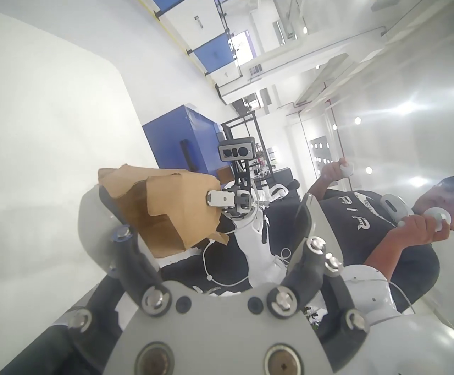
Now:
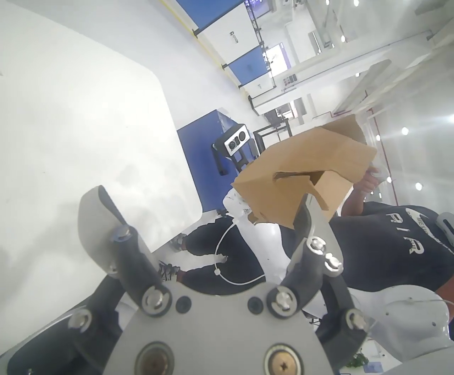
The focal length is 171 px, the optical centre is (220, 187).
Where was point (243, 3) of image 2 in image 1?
out of view
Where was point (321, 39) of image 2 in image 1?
[285, 30]
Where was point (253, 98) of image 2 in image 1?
[220, 86]
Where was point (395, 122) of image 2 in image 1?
[349, 113]
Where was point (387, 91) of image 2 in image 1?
[344, 83]
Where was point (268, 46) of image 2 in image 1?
[234, 33]
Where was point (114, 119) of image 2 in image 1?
[72, 120]
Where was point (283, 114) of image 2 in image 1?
[249, 103]
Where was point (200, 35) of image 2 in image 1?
[162, 18]
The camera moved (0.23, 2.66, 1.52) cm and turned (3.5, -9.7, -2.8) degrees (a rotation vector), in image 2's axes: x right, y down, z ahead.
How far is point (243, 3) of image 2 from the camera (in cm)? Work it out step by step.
Same point in image 1: out of view, so can't triangulate
Depth: about 279.7 cm
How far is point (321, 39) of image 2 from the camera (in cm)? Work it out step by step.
Same point in image 1: (285, 30)
Lens distortion: too large to triangulate
Depth: about 483.9 cm
